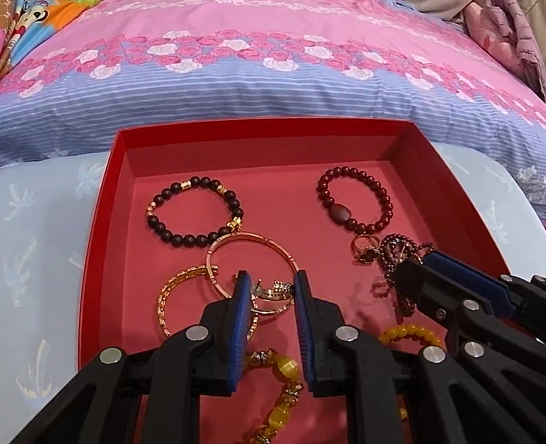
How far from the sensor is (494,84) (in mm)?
439

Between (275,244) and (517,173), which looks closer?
(275,244)

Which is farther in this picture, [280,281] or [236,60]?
[236,60]

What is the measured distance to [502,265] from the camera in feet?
0.471

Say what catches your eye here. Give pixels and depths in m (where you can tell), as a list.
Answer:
- red tray [261, 125]: 0.200 m
- gold bangle [252, 238]

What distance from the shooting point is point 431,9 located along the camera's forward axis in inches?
28.98

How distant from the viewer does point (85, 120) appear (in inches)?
9.31

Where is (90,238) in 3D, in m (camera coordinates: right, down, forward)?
(-0.094, 0.010, 0.126)

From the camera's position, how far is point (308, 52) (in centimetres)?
31.7

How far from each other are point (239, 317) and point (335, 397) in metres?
0.096

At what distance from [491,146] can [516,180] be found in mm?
113

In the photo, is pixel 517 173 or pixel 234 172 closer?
pixel 234 172

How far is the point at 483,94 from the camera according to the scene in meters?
0.361

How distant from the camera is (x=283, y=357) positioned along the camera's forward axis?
14.7 cm

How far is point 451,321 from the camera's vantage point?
0.301 ft

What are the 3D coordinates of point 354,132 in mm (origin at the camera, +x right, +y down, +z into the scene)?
(67, -73, 221)

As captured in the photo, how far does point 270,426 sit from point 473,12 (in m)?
1.277

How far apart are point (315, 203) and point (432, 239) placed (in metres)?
0.101
